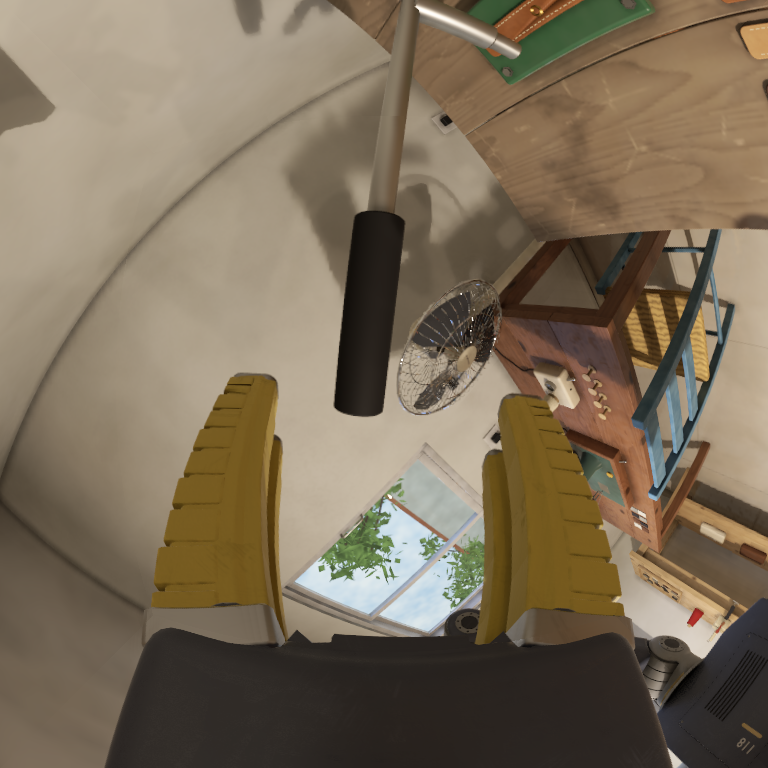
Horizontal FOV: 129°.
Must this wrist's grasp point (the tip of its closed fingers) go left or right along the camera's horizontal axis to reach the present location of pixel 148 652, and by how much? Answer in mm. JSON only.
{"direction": "left", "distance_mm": 39}

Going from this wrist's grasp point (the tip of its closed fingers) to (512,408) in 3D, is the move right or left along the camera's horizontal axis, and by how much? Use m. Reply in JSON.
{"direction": "right", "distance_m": 0.049}

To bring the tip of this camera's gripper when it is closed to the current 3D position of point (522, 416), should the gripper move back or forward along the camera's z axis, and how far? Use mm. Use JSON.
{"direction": "back", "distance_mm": 24}

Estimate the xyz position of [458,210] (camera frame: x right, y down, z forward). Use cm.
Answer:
(27.4, -63.8, 112.6)

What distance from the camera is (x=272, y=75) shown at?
21.72 inches

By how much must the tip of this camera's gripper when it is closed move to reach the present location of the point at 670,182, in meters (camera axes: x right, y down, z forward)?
(0.311, -0.240, 0.086)

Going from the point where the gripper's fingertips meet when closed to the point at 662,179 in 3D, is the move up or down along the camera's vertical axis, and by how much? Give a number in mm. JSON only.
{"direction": "up", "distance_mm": 245}

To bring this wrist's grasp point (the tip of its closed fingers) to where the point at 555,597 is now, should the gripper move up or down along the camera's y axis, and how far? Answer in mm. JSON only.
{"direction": "down", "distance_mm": 23}

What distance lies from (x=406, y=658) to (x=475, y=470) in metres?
1.46

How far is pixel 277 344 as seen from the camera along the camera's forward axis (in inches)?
39.85

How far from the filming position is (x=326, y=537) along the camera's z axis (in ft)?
4.01

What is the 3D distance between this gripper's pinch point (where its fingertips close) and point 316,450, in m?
1.03

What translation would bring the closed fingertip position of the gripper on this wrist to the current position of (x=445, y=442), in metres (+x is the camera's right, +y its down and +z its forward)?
(0.241, 0.210, 1.174)

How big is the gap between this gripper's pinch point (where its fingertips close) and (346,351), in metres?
0.04

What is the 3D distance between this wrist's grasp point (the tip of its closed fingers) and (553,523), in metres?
0.08

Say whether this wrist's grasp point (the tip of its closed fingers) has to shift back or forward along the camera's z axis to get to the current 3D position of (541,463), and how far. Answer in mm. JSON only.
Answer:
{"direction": "back", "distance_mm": 50}

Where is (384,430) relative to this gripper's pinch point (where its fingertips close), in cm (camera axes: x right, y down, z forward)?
(0.0, 14.5, 106.4)

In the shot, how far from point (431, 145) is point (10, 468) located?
2004 mm

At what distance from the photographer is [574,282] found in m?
1.41

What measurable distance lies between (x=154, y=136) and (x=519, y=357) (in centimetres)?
125.0
